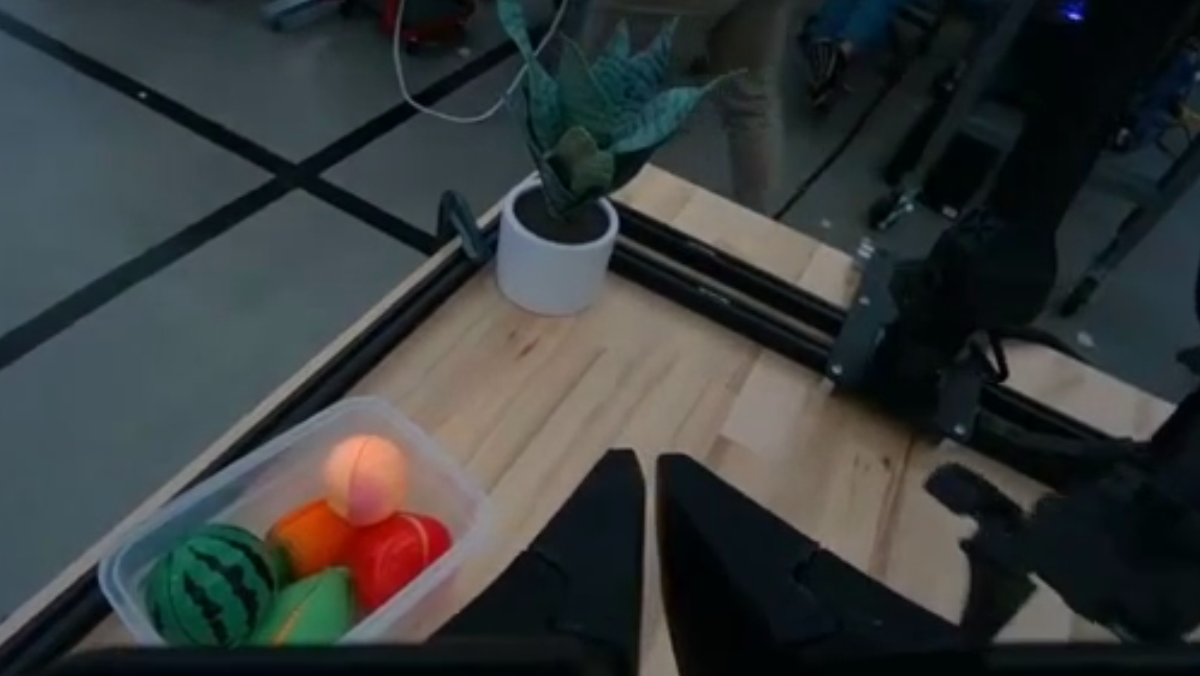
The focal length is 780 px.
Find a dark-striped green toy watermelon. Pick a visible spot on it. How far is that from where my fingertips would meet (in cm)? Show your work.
Where the fingertips would meet: pixel (652, 498), depth ≈ 11.0 cm
Dark-striped green toy watermelon: pixel (215, 580), depth ≈ 37.0 cm
Forward = object depth - fingertip depth = 37.0 - 11.0 = 26.0 cm
Right of the fingertips ≈ -18.4 cm
Down from the fingertips ≈ 8.6 cm
Total distance = √(forward² + right² + down²) = √(26.0² + (-18.4)² + 8.6²) = 33.0 cm
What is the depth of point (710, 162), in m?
2.58
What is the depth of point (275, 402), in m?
0.54
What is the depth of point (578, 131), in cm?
54.8
